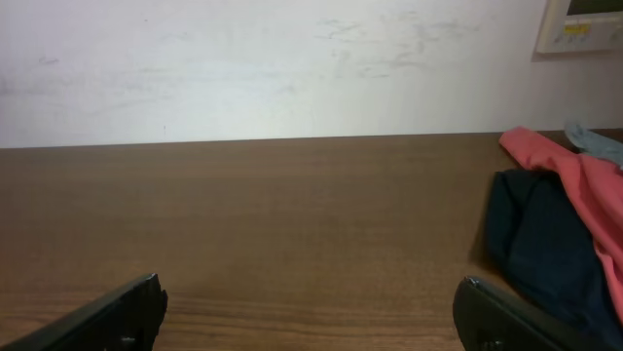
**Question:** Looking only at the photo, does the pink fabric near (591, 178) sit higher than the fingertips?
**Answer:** yes

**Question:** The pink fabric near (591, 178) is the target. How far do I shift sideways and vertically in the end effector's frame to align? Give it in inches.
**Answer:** 12.4 to the right, then 3.1 down

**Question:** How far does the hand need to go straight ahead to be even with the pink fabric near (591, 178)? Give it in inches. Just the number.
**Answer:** 9.8

